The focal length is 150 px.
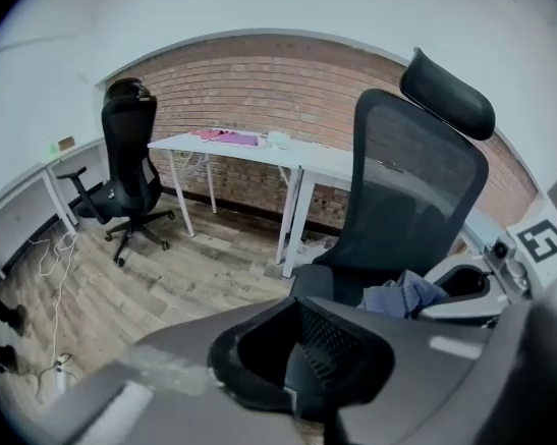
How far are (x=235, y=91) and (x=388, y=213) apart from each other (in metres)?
1.182

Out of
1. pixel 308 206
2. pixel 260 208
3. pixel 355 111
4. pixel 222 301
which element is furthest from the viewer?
pixel 260 208

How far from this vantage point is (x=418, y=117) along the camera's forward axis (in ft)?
0.807

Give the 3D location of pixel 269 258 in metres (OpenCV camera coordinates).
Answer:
(-0.068, 0.259, 1.099)

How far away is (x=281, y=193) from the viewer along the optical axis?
1.264 metres

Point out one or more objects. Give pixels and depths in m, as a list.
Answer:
- brick wall (265, 88): 0.816 m
- white bench (245, 148): 0.618 m

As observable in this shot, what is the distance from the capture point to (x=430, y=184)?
0.990 ft

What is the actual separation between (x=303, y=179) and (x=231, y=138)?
17.71 inches

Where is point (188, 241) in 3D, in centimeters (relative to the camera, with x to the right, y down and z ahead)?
(-69.9, 15.0, 111.6)

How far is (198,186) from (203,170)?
0.205 meters

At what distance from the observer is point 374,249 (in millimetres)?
408

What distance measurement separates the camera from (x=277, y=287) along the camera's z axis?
926 millimetres

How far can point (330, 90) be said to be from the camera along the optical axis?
73.7cm

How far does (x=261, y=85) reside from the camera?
0.807m

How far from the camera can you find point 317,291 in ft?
0.881

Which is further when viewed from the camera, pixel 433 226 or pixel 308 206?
pixel 308 206

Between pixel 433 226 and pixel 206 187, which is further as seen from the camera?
pixel 206 187

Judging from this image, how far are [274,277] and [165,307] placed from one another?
690 millimetres
